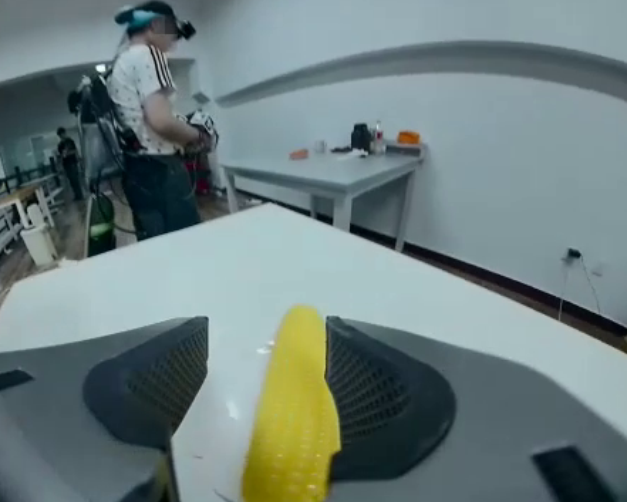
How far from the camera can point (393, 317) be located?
10.40 inches

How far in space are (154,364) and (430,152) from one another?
5.517 ft

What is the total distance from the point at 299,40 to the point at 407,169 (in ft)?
4.697

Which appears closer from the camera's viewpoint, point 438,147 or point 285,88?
point 438,147

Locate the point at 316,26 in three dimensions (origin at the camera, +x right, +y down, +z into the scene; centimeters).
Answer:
(13.5, -173.6, 117.1)

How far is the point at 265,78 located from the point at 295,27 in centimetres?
59.9

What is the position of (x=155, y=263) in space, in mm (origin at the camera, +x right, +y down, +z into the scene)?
(-273, 33, 316)

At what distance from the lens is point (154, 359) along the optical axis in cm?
6.4

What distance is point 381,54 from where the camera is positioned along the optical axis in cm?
111.7

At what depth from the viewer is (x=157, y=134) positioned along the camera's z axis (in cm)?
53.4

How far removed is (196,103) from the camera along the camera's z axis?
2.524 meters

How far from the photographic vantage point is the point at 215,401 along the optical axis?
165 mm

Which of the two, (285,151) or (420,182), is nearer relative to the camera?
(420,182)

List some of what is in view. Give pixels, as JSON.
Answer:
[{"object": "corn cob", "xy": [292, 417]}]

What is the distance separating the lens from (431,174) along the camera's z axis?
1.398 meters

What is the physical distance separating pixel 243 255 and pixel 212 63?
10.530ft

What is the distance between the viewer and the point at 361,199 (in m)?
1.799

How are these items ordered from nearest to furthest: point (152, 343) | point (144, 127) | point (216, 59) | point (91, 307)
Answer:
point (152, 343)
point (91, 307)
point (144, 127)
point (216, 59)
